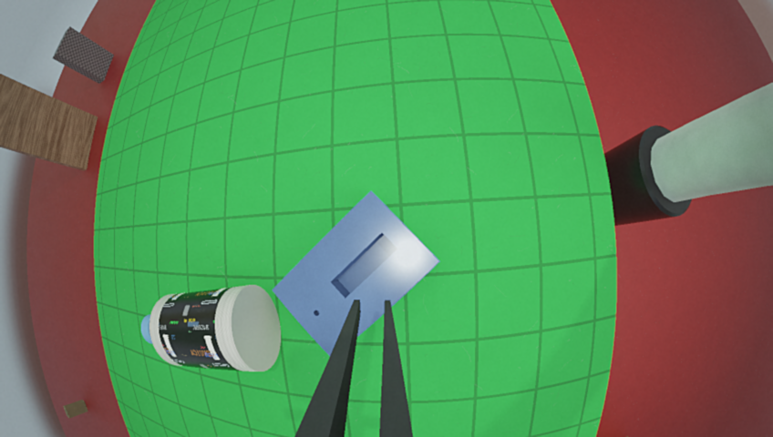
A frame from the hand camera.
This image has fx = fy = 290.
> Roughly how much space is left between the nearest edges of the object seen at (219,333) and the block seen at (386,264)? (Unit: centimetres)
1.3
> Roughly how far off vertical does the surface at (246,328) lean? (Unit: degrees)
0
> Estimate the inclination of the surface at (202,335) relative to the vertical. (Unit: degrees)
85
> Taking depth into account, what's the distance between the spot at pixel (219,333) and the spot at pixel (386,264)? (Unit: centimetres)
12.5
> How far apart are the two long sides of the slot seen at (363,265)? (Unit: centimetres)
1.6
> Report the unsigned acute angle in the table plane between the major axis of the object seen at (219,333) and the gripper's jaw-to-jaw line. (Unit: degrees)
11
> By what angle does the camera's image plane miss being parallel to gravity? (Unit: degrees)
81
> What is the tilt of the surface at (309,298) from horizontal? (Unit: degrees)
0
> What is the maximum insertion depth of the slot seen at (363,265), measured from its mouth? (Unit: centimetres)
1.8
